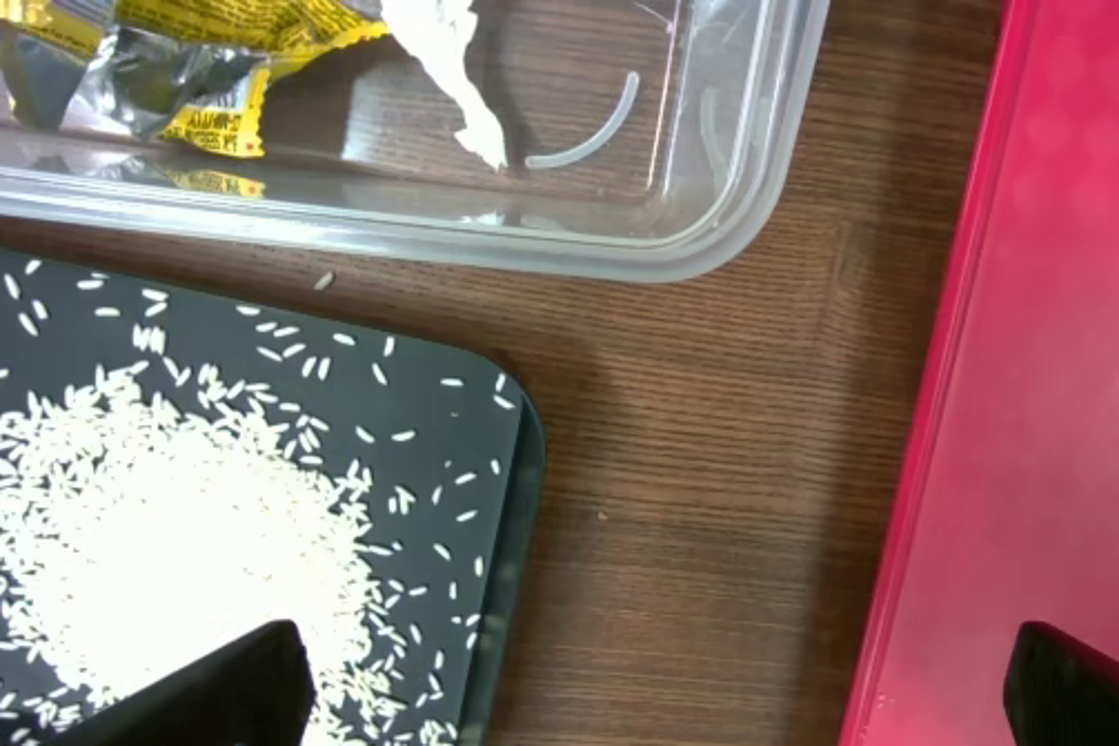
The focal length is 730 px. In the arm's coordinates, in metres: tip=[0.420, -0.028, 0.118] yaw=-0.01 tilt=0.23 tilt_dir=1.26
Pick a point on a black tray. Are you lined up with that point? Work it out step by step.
Black tray: pixel (477, 426)
Spot straight below the gripper: (631, 416)
Gap right in the picture ≈ -0.046 m
Gap up in the picture ≈ -0.001 m
Picture right, in the arm's axes = (cos(yaw), sin(yaw)) = (cos(-0.01), sin(-0.01)) = (1.000, -0.010)
Picture up, in the arm's axes = (-sin(yaw), cos(yaw)) = (0.010, 1.000)
Move = gap right * picture right + gap up * picture up = -0.046 * (1.000, -0.010) + (-0.001) * (0.010, 1.000) = (-0.046, -0.001) m
Goal = tip + move = (0.420, -0.028) + (-0.046, -0.001) = (0.374, -0.029) m
Distance to move = sqrt((-0.046)^2 + (-0.001)^2) = 0.046 m
Lined up (within 0.02 m)? 0.046 >= 0.02, so no
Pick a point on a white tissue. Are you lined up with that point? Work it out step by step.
White tissue: pixel (437, 41)
Spot straight below the gripper: (631, 416)
Gap right in the picture ≈ -0.049 m
Gap up in the picture ≈ 0.102 m
Picture right, in the arm's axes = (cos(yaw), sin(yaw)) = (cos(-0.01), sin(-0.01)) = (1.000, -0.010)
Picture up, in the arm's axes = (-sin(yaw), cos(yaw)) = (0.010, 1.000)
Move = gap right * picture right + gap up * picture up = -0.049 * (1.000, -0.010) + 0.102 * (0.010, 1.000) = (-0.048, 0.102) m
Goal = tip + move = (0.420, -0.028) + (-0.048, 0.102) = (0.372, 0.074) m
Distance to move = sqrt((-0.048)^2 + 0.102^2) = 0.113 m
Lined up (within 0.02 m)? 0.113 >= 0.02, so no
